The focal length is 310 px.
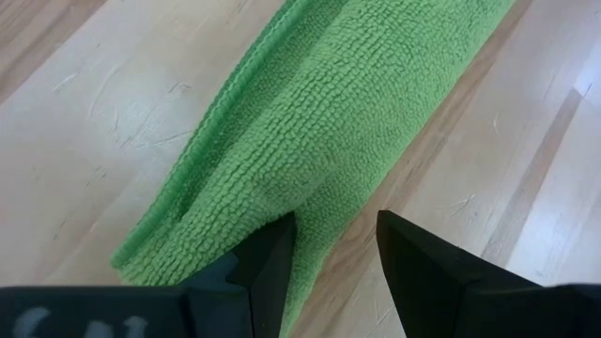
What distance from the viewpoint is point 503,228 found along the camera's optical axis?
0.395 feet

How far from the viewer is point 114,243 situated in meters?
0.091

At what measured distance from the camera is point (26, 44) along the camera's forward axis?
0.086 m

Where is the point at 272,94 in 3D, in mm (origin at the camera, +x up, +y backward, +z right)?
(25, -98, -10)

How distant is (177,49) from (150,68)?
0.40 inches

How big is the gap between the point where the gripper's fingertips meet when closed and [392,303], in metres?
0.036

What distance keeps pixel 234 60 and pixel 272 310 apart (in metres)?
0.076

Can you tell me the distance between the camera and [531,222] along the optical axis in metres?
0.123

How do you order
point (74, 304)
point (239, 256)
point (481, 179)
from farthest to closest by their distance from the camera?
point (481, 179) > point (239, 256) > point (74, 304)

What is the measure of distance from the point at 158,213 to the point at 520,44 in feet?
0.496

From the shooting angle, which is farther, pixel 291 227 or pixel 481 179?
pixel 481 179

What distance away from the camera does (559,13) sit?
127mm

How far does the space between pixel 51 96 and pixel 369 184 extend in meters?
0.102

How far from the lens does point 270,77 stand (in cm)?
9.9

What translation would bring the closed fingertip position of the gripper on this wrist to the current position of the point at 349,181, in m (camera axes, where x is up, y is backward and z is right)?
(0.016, 0.008, 0.005)

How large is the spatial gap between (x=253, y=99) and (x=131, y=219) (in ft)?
0.172

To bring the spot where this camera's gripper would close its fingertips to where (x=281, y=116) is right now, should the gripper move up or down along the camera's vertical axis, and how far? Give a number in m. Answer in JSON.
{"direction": "up", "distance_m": 0.035}

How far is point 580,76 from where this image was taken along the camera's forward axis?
5.09 inches

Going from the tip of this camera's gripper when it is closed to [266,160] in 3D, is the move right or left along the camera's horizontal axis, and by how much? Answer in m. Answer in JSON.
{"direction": "left", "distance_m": 0.021}

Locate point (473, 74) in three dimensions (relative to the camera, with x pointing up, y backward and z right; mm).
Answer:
(39, -119, 67)

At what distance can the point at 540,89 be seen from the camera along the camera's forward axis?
12.5 cm

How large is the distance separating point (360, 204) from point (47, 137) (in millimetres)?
99

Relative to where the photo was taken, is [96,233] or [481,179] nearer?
[96,233]

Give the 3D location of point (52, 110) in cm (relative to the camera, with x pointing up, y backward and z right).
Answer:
(1.8, -8.8, -7.3)

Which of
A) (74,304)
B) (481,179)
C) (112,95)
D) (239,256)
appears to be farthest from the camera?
(481,179)

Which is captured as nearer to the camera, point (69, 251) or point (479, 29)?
point (69, 251)

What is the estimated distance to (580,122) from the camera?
0.423ft
